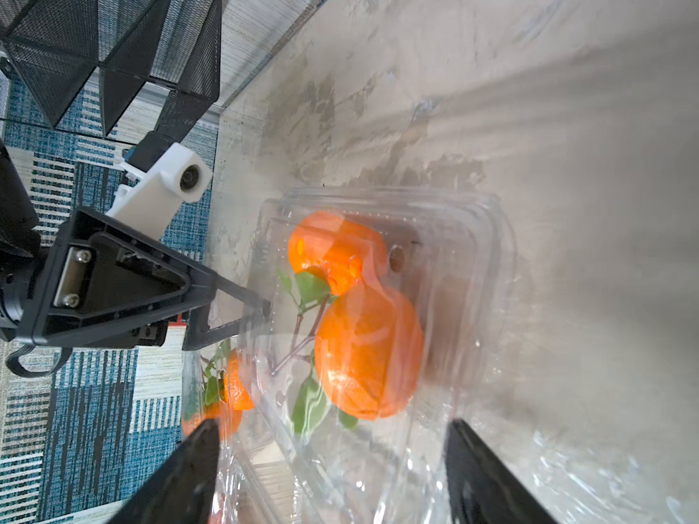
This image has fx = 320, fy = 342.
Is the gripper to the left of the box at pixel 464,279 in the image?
yes
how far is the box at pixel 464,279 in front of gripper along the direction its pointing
8 centimeters
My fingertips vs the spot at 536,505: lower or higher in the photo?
higher
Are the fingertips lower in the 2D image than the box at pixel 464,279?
yes
